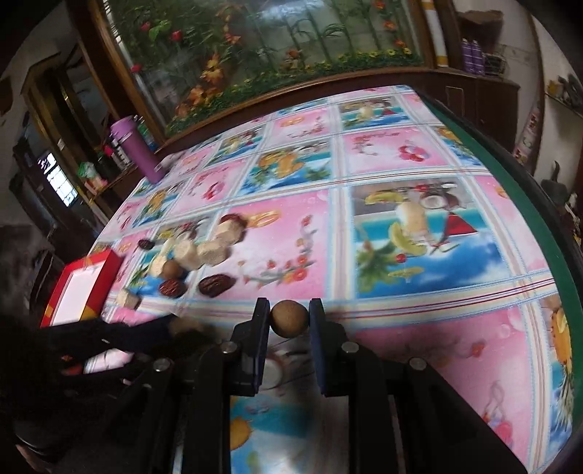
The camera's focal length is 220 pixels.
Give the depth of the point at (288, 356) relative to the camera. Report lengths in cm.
It's roughly 13.2 centimetres from the lens.
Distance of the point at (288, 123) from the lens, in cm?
About 42.0 centimetres from the camera.
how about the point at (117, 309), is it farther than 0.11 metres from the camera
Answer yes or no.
yes
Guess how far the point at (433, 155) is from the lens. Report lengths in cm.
I'd say 21.5 centimetres.
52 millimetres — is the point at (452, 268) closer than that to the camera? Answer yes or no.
no
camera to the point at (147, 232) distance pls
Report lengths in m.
It's 0.331 metres away.
